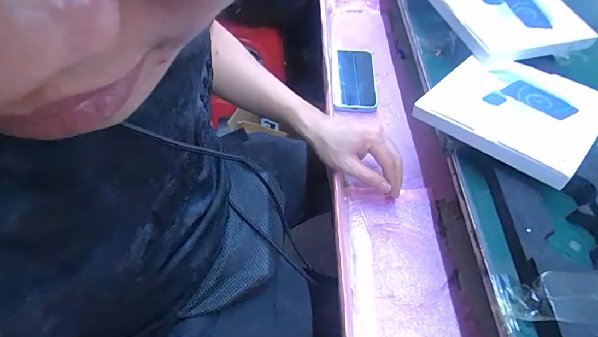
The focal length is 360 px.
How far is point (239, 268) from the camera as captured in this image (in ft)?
1.610

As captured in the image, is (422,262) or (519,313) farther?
(422,262)

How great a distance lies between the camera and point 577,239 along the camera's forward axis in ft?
1.261

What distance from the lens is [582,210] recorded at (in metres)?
0.392

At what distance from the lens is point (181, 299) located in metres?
0.452

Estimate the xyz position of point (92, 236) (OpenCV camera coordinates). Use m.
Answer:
(-0.127, 0.041, 0.221)

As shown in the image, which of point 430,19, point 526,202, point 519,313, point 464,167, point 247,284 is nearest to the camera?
point 519,313

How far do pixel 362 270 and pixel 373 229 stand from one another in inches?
2.42

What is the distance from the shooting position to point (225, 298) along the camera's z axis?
1.563 ft

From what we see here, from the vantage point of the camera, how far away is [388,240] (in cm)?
48.0

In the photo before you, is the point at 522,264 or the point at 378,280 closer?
the point at 522,264

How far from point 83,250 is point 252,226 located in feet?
0.985

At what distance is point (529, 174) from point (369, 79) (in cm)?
34.9

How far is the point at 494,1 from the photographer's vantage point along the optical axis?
55.0cm

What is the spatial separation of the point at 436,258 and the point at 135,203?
14.66 inches

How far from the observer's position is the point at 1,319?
0.173 metres

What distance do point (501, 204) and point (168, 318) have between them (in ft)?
1.352

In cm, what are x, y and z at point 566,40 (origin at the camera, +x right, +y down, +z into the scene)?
(36.0, -17.2, 48.4)

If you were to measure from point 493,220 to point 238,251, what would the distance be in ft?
1.044

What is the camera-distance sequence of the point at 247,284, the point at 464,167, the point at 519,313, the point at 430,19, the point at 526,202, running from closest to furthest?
the point at 519,313, the point at 526,202, the point at 464,167, the point at 247,284, the point at 430,19

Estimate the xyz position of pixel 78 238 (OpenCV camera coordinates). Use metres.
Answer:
(-0.128, 0.041, 0.209)

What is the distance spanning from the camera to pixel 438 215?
20.01 inches

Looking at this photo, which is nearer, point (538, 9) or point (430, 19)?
point (538, 9)
